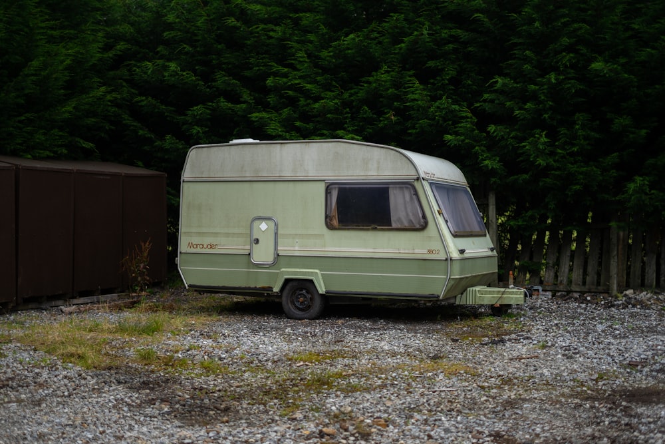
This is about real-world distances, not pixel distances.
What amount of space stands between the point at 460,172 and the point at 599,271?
11.2 ft

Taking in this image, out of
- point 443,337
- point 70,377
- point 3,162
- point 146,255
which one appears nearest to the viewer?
point 70,377

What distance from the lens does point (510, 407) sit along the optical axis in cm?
596

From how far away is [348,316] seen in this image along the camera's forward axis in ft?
36.5

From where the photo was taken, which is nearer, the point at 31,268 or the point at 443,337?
the point at 443,337

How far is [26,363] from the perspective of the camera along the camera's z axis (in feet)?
23.8

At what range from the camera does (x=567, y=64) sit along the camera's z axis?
39.7 feet

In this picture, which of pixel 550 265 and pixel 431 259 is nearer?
pixel 431 259

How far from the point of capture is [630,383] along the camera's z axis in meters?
6.59

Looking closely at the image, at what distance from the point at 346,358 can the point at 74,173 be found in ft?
22.2

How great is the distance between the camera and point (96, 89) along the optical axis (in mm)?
14555

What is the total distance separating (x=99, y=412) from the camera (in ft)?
18.7

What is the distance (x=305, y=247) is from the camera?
1065cm

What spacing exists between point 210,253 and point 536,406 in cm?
637

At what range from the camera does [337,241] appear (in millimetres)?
10492

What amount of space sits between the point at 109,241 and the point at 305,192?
14.3 feet

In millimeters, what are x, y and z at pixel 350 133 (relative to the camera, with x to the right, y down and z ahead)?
(328, -1648, 13398)

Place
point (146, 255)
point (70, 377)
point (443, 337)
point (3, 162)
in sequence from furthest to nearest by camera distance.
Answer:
point (146, 255)
point (3, 162)
point (443, 337)
point (70, 377)

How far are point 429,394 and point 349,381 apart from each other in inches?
34.3

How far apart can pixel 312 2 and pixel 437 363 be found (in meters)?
9.61

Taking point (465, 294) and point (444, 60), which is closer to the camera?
point (465, 294)

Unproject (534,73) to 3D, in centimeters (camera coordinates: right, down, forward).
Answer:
(351, -257, 1247)

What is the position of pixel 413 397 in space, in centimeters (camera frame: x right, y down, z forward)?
(71, 154, 629)
